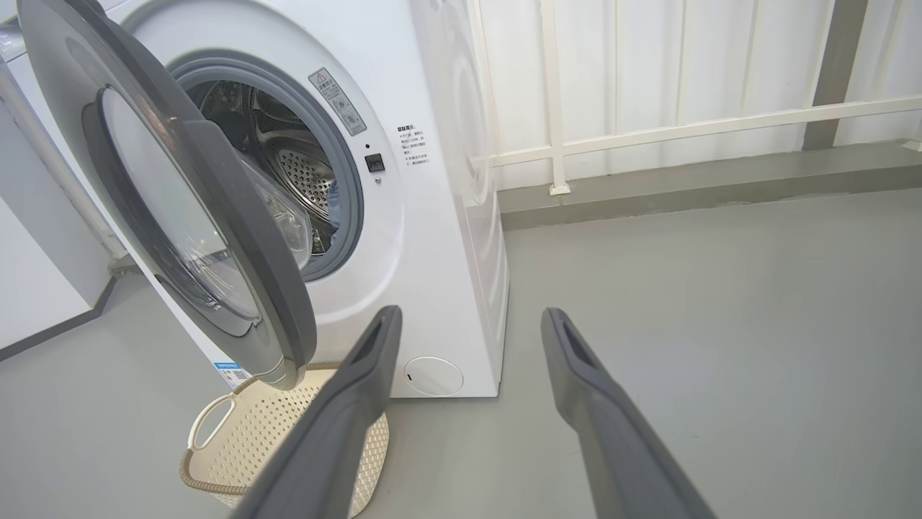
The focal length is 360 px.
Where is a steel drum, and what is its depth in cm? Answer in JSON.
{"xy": [302, 172], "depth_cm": 79.9}
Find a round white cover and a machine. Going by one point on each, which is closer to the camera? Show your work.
Round white cover: at (433, 375), depth ≈ 60.7 cm
Machine: at (447, 143), depth ≈ 43.6 cm
Depths: 43.6 < 60.7
Closer to the camera: machine
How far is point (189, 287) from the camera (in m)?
0.545
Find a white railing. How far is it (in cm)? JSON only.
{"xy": [649, 130], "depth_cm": 112.7}
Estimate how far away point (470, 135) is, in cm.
56.9
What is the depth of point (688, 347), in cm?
64.6
